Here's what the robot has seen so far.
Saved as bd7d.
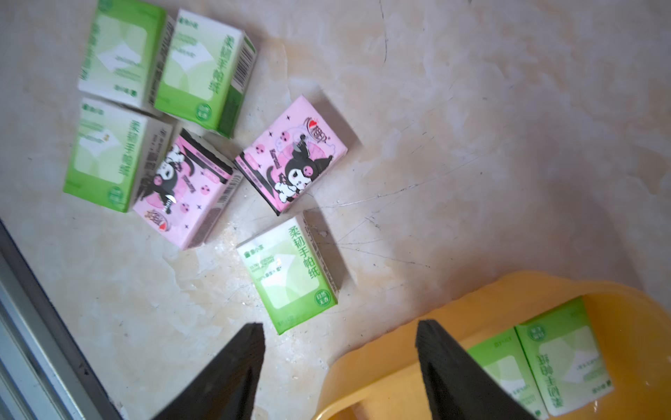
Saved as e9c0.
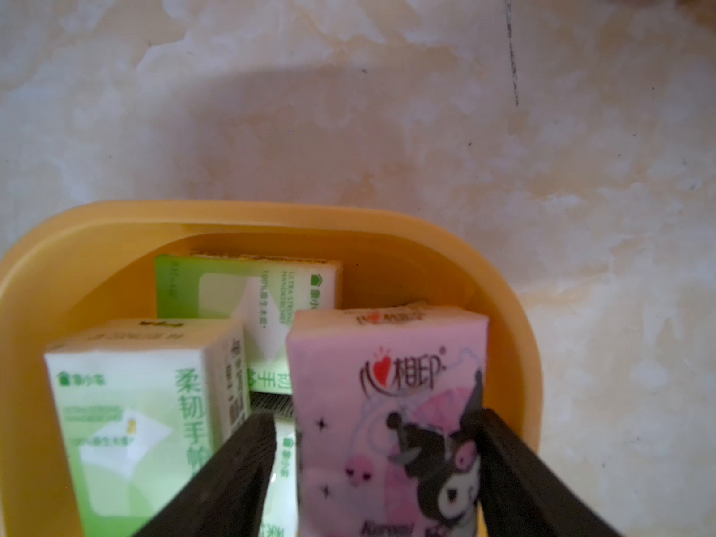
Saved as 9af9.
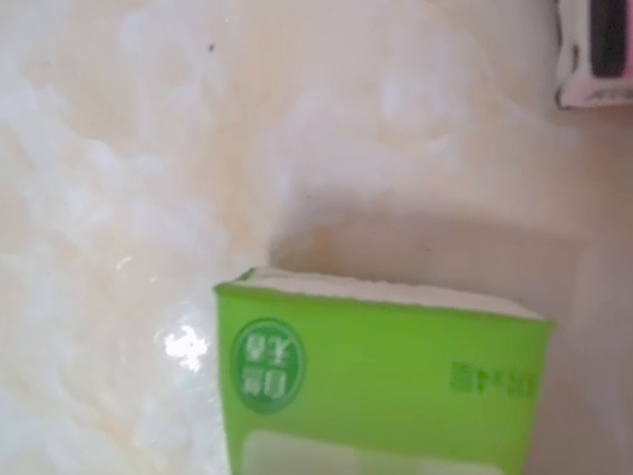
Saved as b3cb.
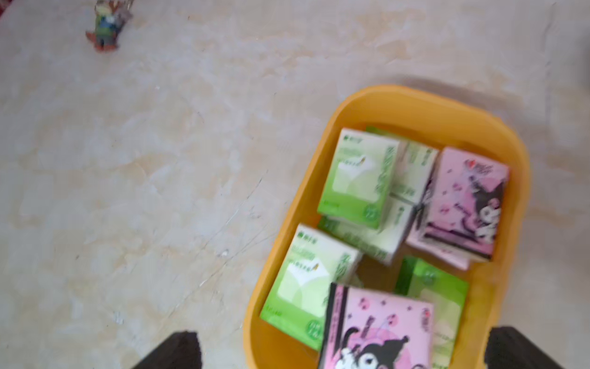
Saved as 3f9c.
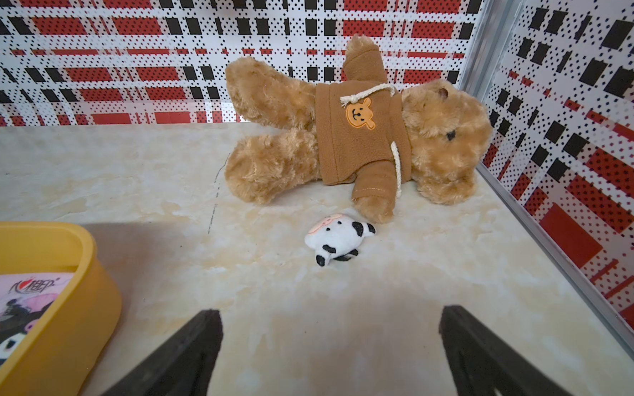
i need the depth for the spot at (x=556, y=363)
~180 mm

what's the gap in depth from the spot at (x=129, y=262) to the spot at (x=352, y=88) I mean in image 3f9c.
~47 mm

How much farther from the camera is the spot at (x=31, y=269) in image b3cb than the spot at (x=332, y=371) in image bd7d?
202 mm

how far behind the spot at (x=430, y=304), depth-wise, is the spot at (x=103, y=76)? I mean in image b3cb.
~248 mm

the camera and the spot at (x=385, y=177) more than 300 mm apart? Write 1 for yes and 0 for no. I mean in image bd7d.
0

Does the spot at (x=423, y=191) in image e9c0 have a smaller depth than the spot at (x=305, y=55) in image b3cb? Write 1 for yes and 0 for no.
1

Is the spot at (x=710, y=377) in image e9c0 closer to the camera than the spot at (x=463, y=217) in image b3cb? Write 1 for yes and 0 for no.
1

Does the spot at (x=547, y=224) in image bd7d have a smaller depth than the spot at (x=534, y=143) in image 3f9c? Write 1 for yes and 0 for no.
1

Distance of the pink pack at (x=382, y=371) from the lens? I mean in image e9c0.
~76 mm

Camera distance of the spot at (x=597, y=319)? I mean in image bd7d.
~169 mm

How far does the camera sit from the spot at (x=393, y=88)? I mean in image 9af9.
~97 mm

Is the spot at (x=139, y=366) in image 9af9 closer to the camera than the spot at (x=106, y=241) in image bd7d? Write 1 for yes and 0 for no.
1

